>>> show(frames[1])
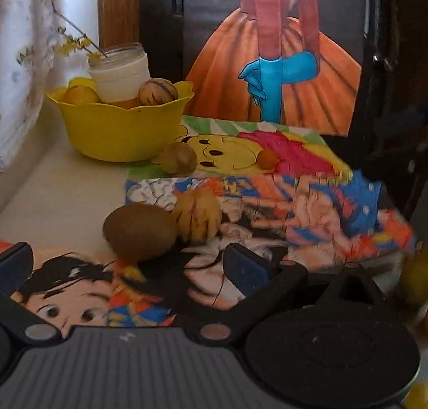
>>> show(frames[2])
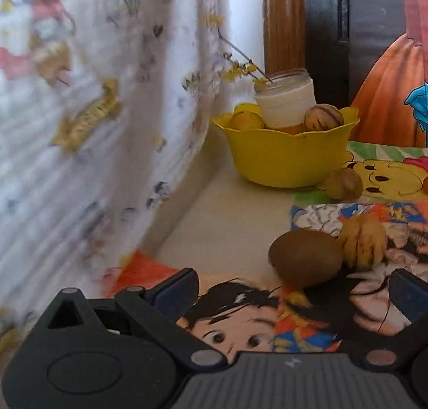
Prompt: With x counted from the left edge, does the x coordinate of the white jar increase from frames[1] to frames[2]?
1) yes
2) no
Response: 1

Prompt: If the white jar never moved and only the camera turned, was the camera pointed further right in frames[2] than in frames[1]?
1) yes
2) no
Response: 2

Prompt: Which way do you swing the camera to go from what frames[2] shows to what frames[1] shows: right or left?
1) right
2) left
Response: 1

